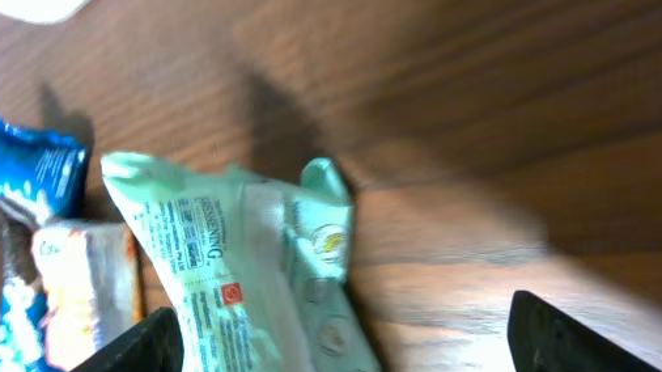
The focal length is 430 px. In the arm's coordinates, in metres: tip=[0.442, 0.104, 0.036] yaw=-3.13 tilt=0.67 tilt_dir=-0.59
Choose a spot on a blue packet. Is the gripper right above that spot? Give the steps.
Blue packet: at (37, 164)
Spot straight below the gripper: (415, 283)
Error right in the image: about -0.195 m
Error up in the image: about 0.035 m
Image right, in the arm's axes = (cos(yaw), sin(yaw)) = (cos(-3.13), sin(-3.13)) = (-1.000, -0.012)
Image up, in the arm's axes = (-sin(yaw), cos(yaw)) = (0.012, -1.000)
Move = error right * image right + error up * image up = -0.195 * (-1.000, -0.012) + 0.035 * (0.012, -1.000) = (0.195, -0.033) m
Target = tip + move = (0.442, 0.104) + (0.195, -0.033) = (0.637, 0.071) m
Distance to move = sqrt(0.195^2 + (-0.033)^2) = 0.198 m
Lined up (within 0.02 m)? 0.198 >= 0.02, so no
